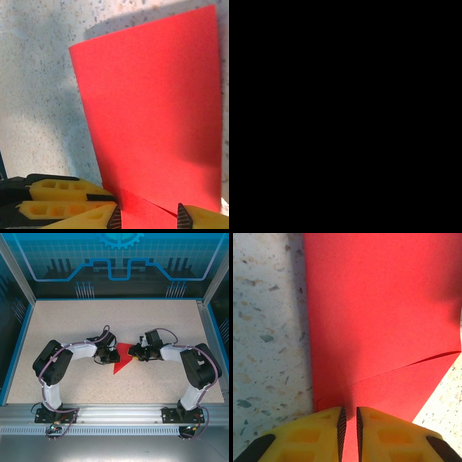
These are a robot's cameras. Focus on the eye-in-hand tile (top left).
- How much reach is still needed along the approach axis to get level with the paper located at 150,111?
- About 38 mm.
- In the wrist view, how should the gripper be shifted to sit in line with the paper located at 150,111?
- Right: 1 mm; up: 33 mm.
